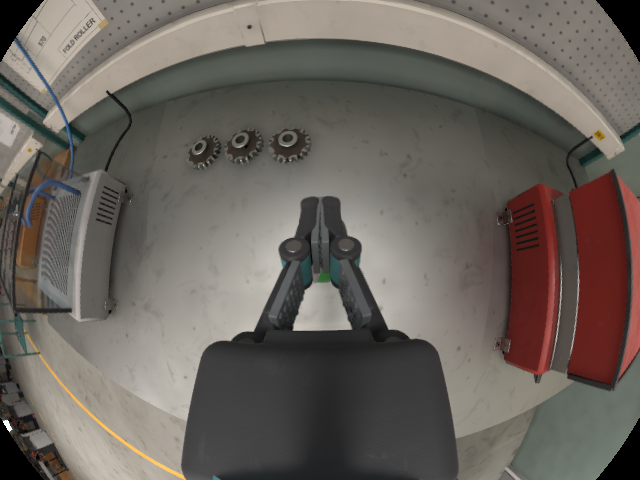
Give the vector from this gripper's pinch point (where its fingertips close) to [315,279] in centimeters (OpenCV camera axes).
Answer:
(-0.4, 3.7, 1.2)

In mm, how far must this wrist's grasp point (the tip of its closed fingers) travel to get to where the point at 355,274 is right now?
54

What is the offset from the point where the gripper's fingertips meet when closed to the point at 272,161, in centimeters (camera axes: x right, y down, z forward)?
(-7.9, -12.0, 20.8)

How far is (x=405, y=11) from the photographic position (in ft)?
0.545

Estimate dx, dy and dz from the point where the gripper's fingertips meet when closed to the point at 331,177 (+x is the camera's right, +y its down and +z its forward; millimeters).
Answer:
(17, -88, 199)

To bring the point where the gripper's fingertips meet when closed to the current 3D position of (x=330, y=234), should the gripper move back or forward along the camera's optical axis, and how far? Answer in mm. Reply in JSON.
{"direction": "back", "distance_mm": 24}

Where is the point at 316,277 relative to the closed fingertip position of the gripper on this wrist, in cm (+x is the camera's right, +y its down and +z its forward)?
(-0.3, 3.5, 1.2)

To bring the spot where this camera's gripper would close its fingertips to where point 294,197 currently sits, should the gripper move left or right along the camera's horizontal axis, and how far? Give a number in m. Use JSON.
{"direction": "left", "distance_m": 0.040}

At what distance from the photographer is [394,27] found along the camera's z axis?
0.198 metres

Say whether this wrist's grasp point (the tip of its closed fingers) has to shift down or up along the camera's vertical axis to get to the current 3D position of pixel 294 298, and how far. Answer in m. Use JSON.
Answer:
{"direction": "down", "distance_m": 0.035}

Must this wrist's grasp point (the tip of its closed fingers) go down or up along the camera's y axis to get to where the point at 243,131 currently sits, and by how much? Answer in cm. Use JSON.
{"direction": "up", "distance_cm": 18.3}

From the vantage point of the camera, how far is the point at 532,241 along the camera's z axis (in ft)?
0.768

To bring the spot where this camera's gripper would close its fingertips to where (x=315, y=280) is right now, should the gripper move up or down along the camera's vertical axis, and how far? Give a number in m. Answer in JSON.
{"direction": "down", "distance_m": 0.037}

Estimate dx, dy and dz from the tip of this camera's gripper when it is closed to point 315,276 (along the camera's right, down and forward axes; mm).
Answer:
(-4, 35, 12)

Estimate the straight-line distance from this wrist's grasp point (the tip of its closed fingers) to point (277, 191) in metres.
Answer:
0.219

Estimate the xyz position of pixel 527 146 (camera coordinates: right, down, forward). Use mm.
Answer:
(521, -235, 342)

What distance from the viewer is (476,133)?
0.347m
